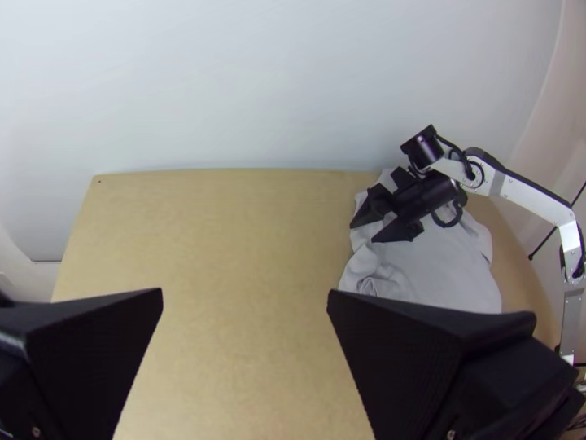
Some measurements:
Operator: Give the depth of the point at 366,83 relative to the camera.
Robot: 0.573 m
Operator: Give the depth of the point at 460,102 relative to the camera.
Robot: 0.660 m
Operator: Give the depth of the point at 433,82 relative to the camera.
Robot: 0.601 m
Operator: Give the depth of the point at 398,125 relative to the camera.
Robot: 0.685 m
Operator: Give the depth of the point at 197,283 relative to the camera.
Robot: 0.423 m
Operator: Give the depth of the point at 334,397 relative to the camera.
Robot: 0.342 m
